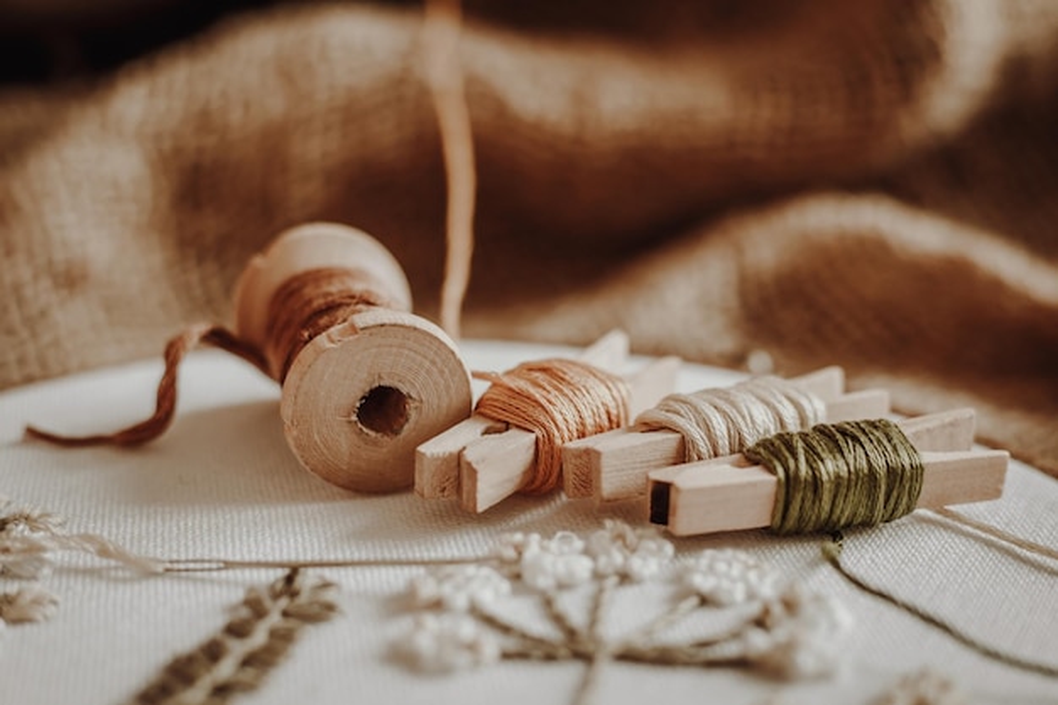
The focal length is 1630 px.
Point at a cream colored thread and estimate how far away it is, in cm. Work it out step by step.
Position in the image: (734, 416)
Opposite edges: (638, 425), (825, 404)
Apparent size = sqrt((825 - 638)^2 + (425 - 404)^2) = 188 px
Real size ≈ 3.1 cm
Depth = focal length * real size / apparent size = 1630 * 3.1 / 188 = 26.9 cm
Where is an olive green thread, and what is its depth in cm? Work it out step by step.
Position in the image: (840, 475)
Opposite edges: (749, 459), (921, 470)
Apparent size = sqrt((921 - 749)^2 + (470 - 459)^2) = 172 px
Real size ≈ 2.7 cm
Depth = focal length * real size / apparent size = 1630 * 2.7 / 172 = 25.6 cm
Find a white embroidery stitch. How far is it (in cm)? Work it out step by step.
Position in the image: (604, 570)
Opposite edges: (414, 601), (847, 617)
Apparent size = sqrt((847 - 414)^2 + (617 - 601)^2) = 433 px
Real size ≈ 6.3 cm
Depth = focal length * real size / apparent size = 1630 * 6.3 / 433 = 23.7 cm
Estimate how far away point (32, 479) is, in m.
0.280
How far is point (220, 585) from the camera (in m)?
0.243
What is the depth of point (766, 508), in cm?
25.1
